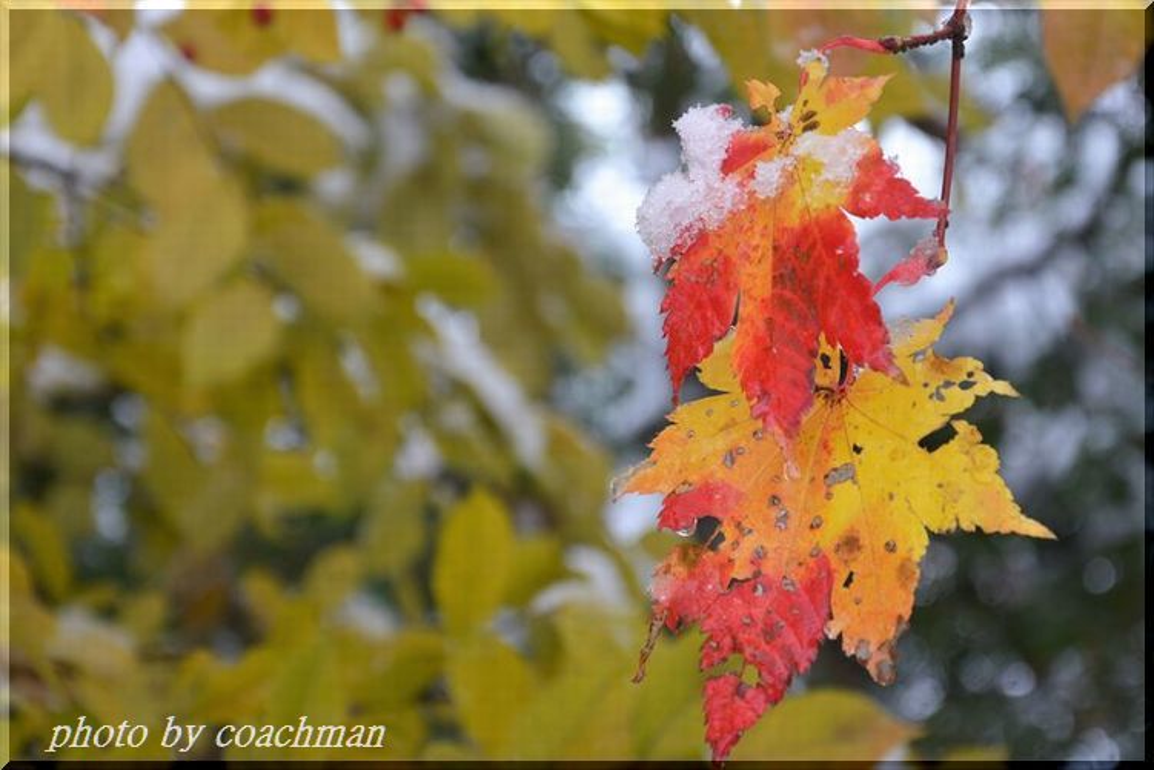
Question: Guess how far the cluster of leaves at (798, 400) is from the lens. Use mm. No need to be exact.
Answer: It's about 282 millimeters away.

Question: The green leaf at (183, 200) from the maple leaf at (819, 514), distance? Use mm. No need to be exact.
Answer: About 279 millimeters.

Question: Tell which is farther away: the green leaf at (183, 200) or the point at (667, 205).
Answer: I'd go with the green leaf at (183, 200).

Question: For this image, determine the depth of the red maple leaf at (776, 238). Use mm. No need to be exact.
Answer: Estimated at 297 millimeters.

Question: Let me know the depth of the point at (962, 491). Use mm. No need to be exact.
Answer: 296 millimeters or so.

Question: Tell me which of the maple leaf at (819, 514) and the point at (672, 660) sits nearer to the lens.
Answer: The maple leaf at (819, 514), I think.

